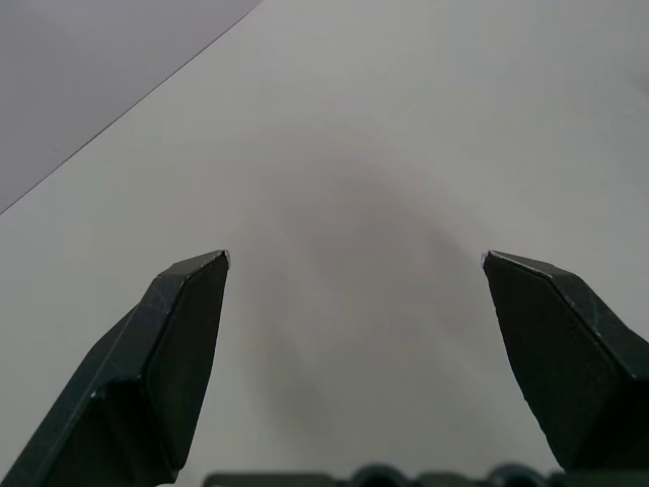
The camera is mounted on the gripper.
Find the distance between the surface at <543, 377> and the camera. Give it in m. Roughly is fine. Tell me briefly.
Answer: From the lens, the surface at <543, 377> is about 0.08 m away.
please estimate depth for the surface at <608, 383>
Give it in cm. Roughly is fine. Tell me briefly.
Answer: The distance between the lens and the surface at <608, 383> is 6 cm.
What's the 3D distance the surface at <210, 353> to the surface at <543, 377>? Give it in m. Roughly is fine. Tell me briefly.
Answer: As the crow flies, the surface at <210, 353> to the surface at <543, 377> is 0.07 m.
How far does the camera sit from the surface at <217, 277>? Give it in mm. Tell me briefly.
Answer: From the lens, the surface at <217, 277> is about 92 mm away.
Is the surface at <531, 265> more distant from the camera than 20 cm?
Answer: No
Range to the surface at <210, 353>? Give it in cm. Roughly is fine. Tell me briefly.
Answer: The surface at <210, 353> sits 9 cm from the camera.
